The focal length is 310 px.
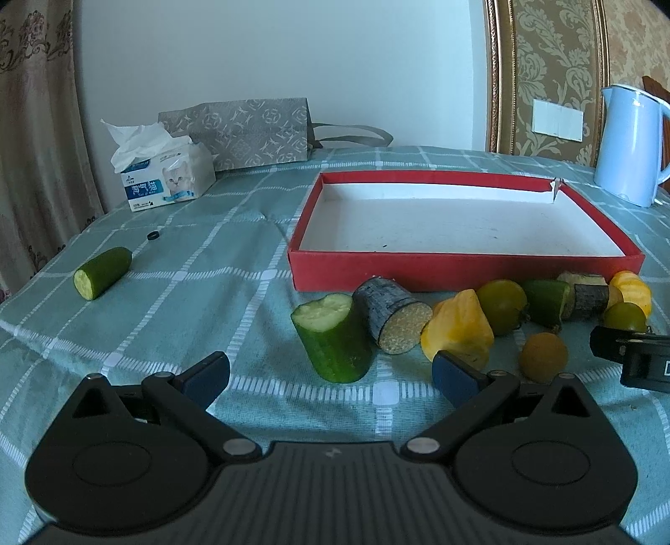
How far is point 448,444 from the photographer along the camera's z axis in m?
0.060

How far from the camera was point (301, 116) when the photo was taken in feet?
1.597

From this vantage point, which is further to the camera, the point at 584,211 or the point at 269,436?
the point at 584,211

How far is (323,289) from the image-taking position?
0.732 ft

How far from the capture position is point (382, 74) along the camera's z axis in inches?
26.15

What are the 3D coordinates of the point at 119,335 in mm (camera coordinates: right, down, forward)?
(-162, 42, 196)

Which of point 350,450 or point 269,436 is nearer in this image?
point 350,450

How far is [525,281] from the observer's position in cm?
18.6

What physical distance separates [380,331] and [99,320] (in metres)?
0.229

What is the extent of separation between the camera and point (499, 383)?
3.33 inches

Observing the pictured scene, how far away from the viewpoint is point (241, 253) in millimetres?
281

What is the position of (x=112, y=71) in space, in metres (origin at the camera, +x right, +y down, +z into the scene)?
(-0.706, -0.669, 0.646)

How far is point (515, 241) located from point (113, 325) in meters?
0.368

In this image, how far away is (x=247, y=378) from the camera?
0.537 ft

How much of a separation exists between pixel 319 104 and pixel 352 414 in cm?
77.9

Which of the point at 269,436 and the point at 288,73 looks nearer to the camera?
the point at 269,436

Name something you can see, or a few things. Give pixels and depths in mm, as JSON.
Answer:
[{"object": "empty red tray", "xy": [461, 268], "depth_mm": 198}, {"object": "grey paper bag", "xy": [239, 132], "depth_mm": 496}, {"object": "tissue box", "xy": [166, 180], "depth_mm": 405}, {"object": "small brown fruit", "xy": [543, 356], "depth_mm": 135}, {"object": "cucumber chunk", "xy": [335, 340], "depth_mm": 147}, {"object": "yellow wedge", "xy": [459, 331], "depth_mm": 151}]

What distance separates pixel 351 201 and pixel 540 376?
0.916 ft
